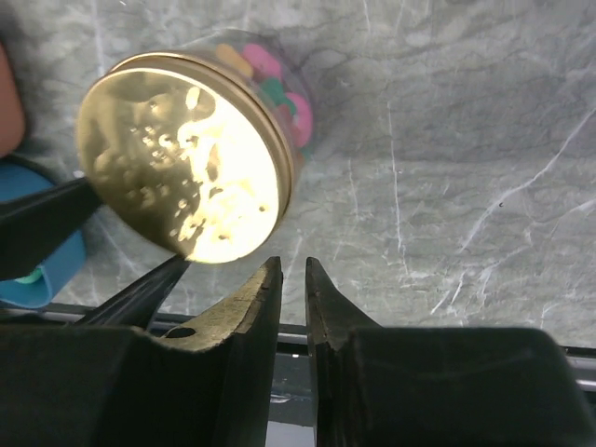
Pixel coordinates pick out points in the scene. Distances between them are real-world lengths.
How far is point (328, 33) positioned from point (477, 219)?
0.400ft

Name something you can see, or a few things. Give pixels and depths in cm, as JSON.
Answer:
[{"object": "lid", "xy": [186, 168], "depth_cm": 13.2}]

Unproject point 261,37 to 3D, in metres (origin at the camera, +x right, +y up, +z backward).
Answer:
(-0.020, 0.084, -0.166)

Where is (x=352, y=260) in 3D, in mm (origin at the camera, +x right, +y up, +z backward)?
(30, -25, -232)

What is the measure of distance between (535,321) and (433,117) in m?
0.153

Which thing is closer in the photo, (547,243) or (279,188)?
(279,188)

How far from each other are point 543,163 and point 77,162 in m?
0.266

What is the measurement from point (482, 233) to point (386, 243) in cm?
5.3

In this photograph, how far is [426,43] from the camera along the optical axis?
0.154 meters

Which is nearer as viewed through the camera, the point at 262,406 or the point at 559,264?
the point at 262,406

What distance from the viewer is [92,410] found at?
3.1cm

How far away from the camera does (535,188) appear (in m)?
0.180

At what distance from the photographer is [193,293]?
28.6 centimetres

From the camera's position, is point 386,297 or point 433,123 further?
point 386,297

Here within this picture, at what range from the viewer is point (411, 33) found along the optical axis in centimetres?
15.2

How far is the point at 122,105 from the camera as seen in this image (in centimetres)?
12.2

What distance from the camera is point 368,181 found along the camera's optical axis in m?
0.197

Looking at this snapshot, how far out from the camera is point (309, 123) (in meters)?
0.164
